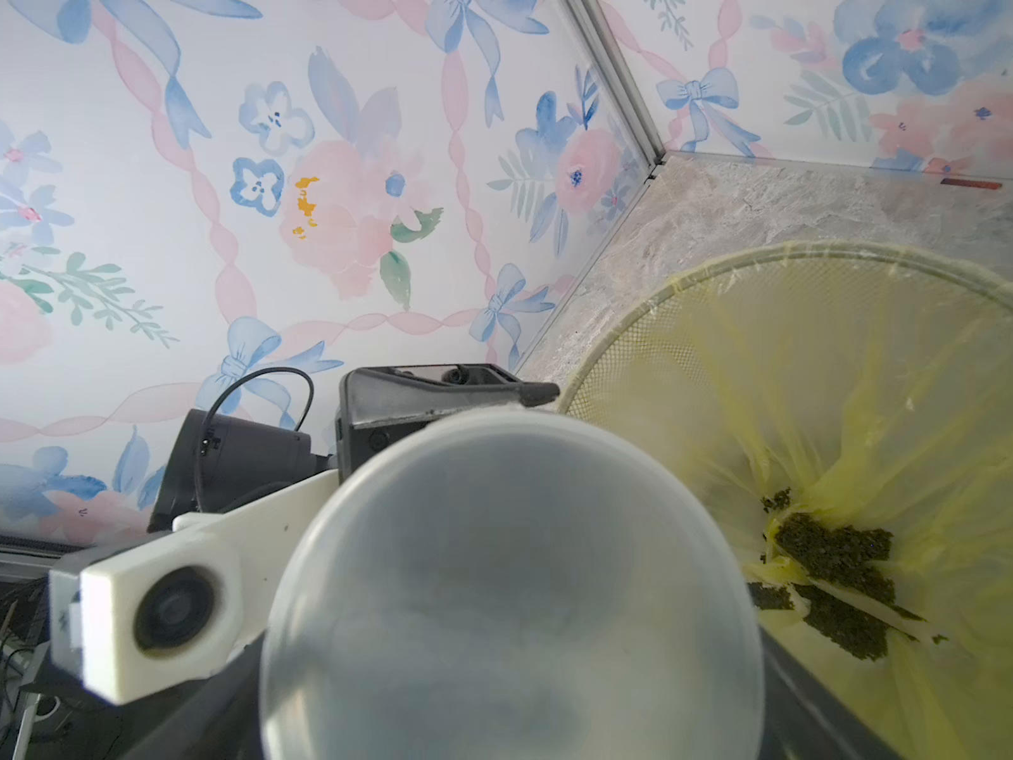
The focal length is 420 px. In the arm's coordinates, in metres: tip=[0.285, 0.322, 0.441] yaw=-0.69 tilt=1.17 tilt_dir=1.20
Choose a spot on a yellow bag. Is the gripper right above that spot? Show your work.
Yellow bag: at (868, 378)
Where the gripper would land: (808, 679)
Gap right in the picture ≈ 0.104 m
Gap up in the picture ≈ 0.133 m
Picture right, in the arm's axes = (cos(yaw), sin(yaw)) = (cos(-0.69), sin(-0.69)) = (0.771, -0.637)
Picture up, in the arm's axes = (-sin(yaw), cos(yaw)) = (0.637, 0.771)
Move = gap right · picture right + gap up · picture up = 0.104 · (0.771, -0.637) + 0.133 · (0.637, 0.771) = (0.165, 0.036) m
New position = tip + move = (0.285, 0.322) + (0.165, 0.036) = (0.450, 0.358) m
Distance to move = √(0.165² + 0.036²) = 0.169 m
Lined up (within 0.02 m)? 0.169 ≥ 0.02, so no
